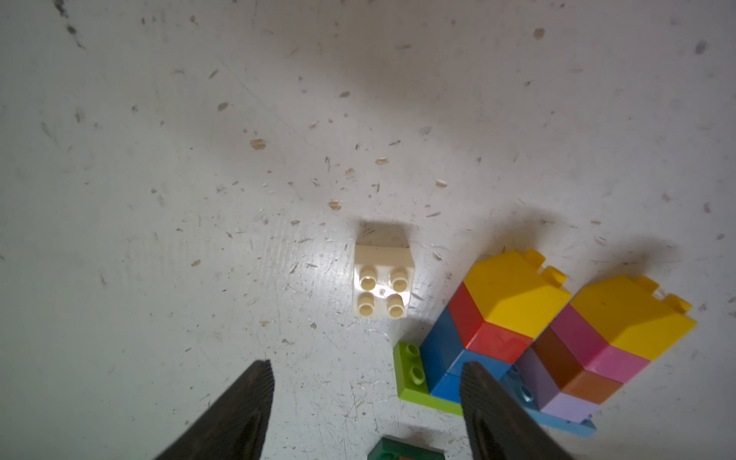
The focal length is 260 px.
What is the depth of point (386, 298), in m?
0.136
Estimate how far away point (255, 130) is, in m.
0.119
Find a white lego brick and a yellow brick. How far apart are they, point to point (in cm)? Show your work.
White lego brick: pixel (384, 265), depth ≈ 12.8 cm
Yellow brick: pixel (519, 298), depth ≈ 12.2 cm
Gap in the image plane ≈ 6.6 cm
Depth gap = 12.8 - 12.2 = 0.6 cm
Distance = √(gap in the image plane² + depth gap²) = √(6.6² + 0.6²) = 6.6 cm
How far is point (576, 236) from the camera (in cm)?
14.4
